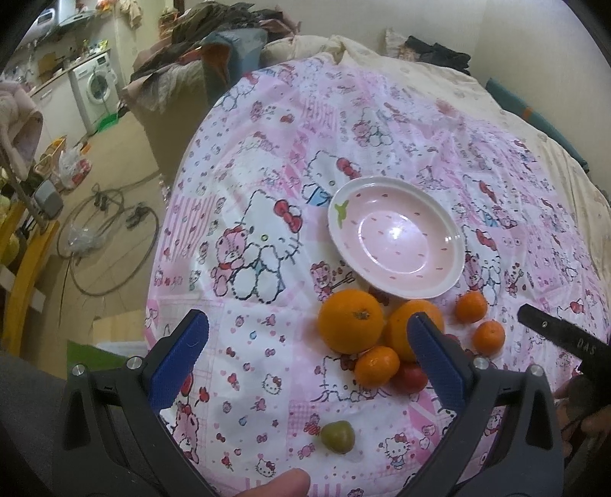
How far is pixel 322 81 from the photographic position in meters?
0.541

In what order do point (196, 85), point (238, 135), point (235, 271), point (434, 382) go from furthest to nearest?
1. point (196, 85)
2. point (238, 135)
3. point (235, 271)
4. point (434, 382)

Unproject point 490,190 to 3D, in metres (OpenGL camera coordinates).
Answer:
(0.398, 0.120, -0.387)

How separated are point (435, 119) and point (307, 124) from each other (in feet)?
1.184

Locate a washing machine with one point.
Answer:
(96, 88)

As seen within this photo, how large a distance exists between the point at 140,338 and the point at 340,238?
23.02 inches

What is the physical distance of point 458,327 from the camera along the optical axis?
236mm

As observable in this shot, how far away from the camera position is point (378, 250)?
29.5 centimetres

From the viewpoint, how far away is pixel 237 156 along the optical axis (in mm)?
341

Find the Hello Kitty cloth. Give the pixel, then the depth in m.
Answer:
[248,191], 0.291 m

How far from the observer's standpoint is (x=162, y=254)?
28.0 centimetres

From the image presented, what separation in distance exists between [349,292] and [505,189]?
494 millimetres

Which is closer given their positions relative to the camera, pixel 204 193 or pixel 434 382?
pixel 434 382

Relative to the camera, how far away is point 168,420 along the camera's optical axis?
0.479ft

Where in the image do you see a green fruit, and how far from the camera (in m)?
(337, 437), 0.143 m

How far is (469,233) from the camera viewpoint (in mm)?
312

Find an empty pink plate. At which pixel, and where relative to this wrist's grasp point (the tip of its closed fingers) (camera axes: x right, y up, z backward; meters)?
(397, 245), offset (0.124, 0.035, -0.173)

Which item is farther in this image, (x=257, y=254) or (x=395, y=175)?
(x=395, y=175)

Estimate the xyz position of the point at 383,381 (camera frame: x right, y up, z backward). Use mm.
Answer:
(68, -120, -176)

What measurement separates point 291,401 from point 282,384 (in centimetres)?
1.8

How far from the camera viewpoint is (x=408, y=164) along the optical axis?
0.402 meters
